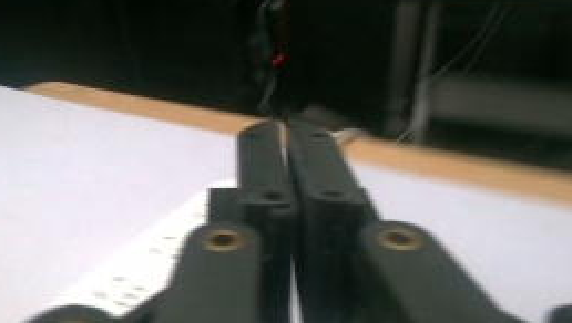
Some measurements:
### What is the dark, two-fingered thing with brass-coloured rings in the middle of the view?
A gripper

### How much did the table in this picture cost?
Can't tell from the photo.

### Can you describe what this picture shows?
A dark gripper with its two fingers together is held over a pale tabletop with a wood-coloured edge, with a white sheet with dark marks on it and a dark background with some cables.

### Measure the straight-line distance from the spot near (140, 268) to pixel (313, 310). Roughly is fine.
Somewhere around 20 centimeters.

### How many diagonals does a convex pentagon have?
A convex pentagon has five diagonals.

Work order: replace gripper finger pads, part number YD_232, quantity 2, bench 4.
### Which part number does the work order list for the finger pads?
The work order lists part number YD_232.

